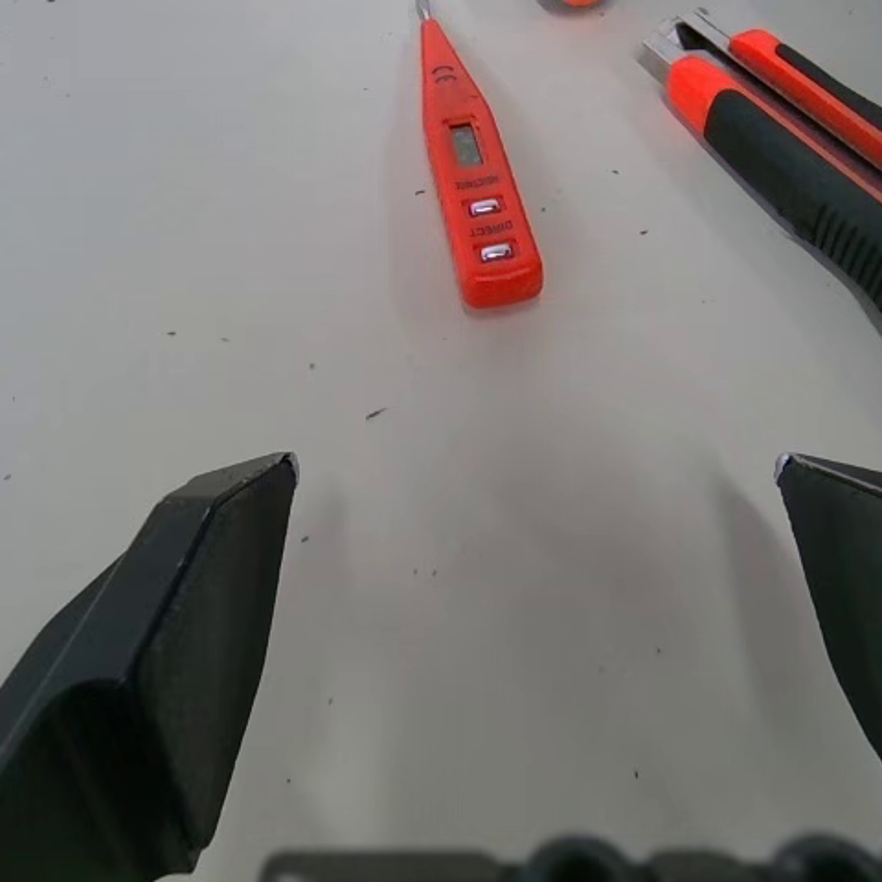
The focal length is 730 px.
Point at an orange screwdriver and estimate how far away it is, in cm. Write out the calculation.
Location: (478, 173)
Opposite edges: (430, 162), (501, 144)
Apparent size = √((501 − 430)² + (162 − 144)²) = 73 px
Real size ≈ 1.6 cm
Depth = focal length × real size / apparent size = 730 × 1.6 / 73 = 16.0 cm
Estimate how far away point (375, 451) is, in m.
0.131
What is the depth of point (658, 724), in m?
0.107
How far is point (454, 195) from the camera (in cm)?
15.2
